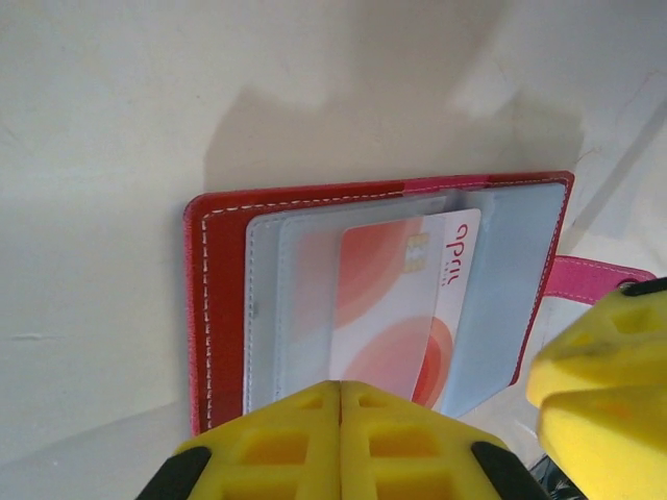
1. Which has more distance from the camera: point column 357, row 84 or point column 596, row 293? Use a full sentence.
Of point column 596, row 293 and point column 357, row 84, the one with the larger depth is point column 596, row 293.
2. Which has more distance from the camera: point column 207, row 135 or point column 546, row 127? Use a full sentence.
Of point column 546, row 127 and point column 207, row 135, the one with the larger depth is point column 546, row 127.
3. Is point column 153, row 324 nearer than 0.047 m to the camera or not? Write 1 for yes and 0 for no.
0
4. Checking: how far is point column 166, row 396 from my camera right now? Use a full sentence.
The photo places point column 166, row 396 at a depth of 0.093 m.
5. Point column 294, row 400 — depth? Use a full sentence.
Seen from the camera, point column 294, row 400 lies at a depth of 0.080 m.
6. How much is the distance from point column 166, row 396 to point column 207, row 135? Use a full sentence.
distance from point column 166, row 396 to point column 207, row 135 is roughly 0.059 m
